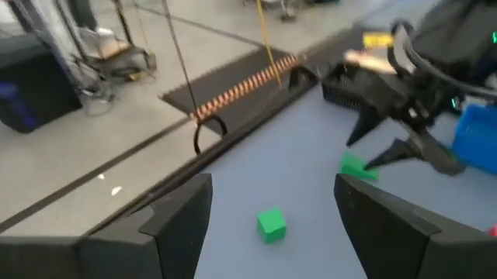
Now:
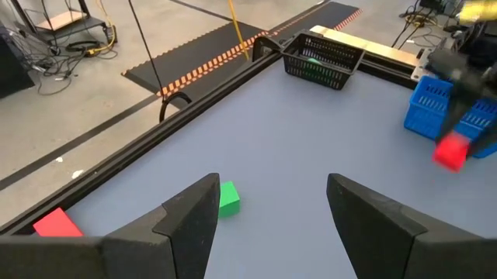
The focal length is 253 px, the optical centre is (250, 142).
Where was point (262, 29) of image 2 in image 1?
[291, 53]
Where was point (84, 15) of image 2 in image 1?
[128, 44]
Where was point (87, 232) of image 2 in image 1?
hidden
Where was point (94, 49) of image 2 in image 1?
[135, 74]
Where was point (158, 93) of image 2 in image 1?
[191, 115]
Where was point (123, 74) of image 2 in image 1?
[161, 98]
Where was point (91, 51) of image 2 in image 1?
[132, 76]
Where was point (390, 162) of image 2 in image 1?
[437, 193]
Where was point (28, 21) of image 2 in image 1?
[82, 51]
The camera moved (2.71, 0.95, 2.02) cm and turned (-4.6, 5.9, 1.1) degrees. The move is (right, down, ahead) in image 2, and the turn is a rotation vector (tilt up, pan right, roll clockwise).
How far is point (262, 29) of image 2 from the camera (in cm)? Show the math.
In image 1: (291, 53)
Lens distortion: small
With the camera's turn undone = (291, 53) rotated by (4.6, -5.9, -1.1) degrees = (264, 30)
Shift in x = 264 - 262 = 2 px, too small to triangulate
Depth by eye ≈ 282.9 cm
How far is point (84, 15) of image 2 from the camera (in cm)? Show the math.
In image 1: (128, 44)
Lens distortion: small
With the camera's turn undone = (128, 44) rotated by (4.6, -5.9, -1.1) degrees = (86, 16)
Shift in x = 86 - 84 = 2 px, too small to triangulate
Depth by eye ≈ 240.7 cm
